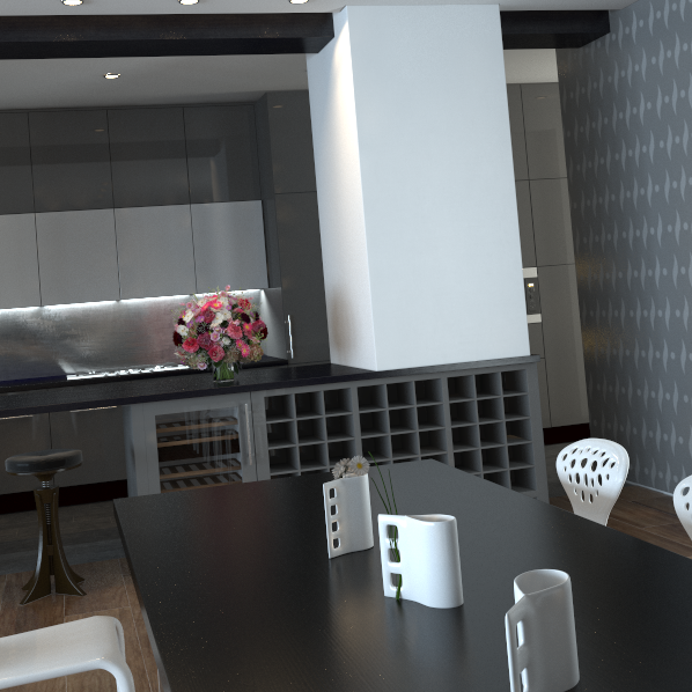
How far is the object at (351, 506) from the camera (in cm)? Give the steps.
Edges: (344, 459), (350, 552)
True size ≈ 24.1 cm
Size in the image = sqrt((350 - 344)^2 + (552 - 459)^2) = 93 px
Focal length ≈ 1030 px
Distance from the camera = focal length * true size / size in the image = 1030 * 24.1 / 93 = 266.9 cm
